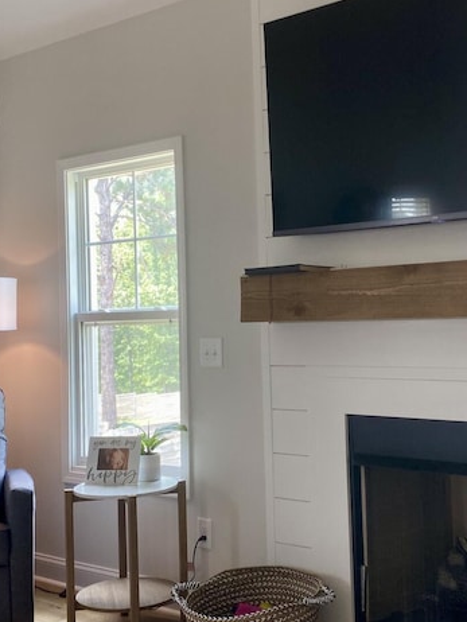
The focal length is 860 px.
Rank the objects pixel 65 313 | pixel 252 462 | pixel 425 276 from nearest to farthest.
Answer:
1. pixel 425 276
2. pixel 252 462
3. pixel 65 313

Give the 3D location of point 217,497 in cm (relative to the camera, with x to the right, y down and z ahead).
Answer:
(-6, 72, 336)

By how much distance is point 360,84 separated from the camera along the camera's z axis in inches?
110

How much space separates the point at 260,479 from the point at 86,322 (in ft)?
3.96

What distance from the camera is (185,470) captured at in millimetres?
3466

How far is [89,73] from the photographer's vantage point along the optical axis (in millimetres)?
3896

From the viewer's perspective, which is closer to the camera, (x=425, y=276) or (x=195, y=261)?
(x=425, y=276)

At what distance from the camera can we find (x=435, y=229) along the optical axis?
2.73 meters

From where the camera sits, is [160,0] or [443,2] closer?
[443,2]

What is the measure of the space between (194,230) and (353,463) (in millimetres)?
1135

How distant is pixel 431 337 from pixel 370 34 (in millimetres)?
1003

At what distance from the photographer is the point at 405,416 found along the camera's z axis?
2820mm

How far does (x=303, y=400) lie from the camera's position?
3.08 metres

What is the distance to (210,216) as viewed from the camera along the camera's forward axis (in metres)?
3.40

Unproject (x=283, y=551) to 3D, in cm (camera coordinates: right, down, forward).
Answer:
(18, 87, 314)

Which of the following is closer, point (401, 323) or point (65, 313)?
point (401, 323)

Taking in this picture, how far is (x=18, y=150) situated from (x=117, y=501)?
177cm

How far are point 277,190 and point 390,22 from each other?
0.69 m

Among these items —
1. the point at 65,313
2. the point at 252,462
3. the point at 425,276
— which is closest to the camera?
the point at 425,276

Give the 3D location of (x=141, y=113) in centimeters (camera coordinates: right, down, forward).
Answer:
(-39, -84, 367)

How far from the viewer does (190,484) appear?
3.46 metres

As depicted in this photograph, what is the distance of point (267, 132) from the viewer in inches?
126

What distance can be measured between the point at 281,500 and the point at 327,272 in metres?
0.88
